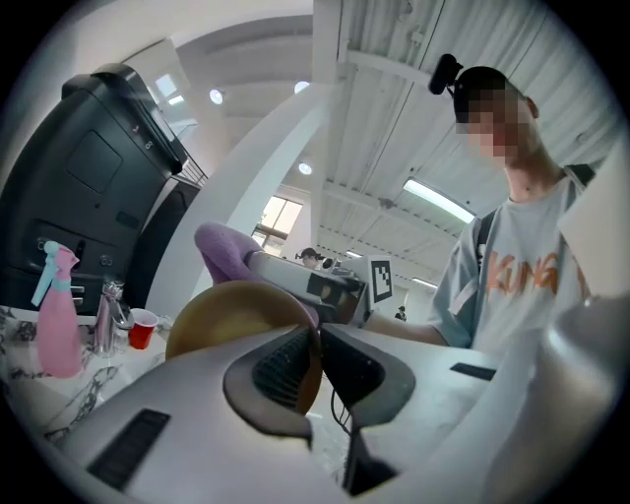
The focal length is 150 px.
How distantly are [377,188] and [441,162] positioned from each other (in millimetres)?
1033

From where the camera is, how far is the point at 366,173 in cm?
203.1

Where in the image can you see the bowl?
(231, 316)

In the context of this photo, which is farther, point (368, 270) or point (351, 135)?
point (351, 135)

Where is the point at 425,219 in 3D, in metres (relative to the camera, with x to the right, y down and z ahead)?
(2.059, -0.609, 2.321)

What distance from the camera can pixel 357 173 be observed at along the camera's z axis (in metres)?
2.095

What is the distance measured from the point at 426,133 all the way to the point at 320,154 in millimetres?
1273

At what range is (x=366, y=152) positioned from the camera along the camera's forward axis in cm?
169.4

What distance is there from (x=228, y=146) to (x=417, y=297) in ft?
28.033

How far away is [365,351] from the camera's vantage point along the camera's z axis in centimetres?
6.5

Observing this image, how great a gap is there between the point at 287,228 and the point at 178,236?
17.944 feet

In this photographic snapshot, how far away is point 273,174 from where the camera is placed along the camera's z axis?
26.47 inches

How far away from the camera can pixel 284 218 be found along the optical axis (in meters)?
5.981

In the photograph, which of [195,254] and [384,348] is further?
[195,254]

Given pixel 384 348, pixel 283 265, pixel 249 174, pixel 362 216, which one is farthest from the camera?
pixel 362 216

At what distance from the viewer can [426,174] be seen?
5.171 feet

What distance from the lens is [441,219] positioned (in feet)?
6.954

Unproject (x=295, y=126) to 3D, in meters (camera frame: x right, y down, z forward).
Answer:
(-0.092, -0.672, 0.655)
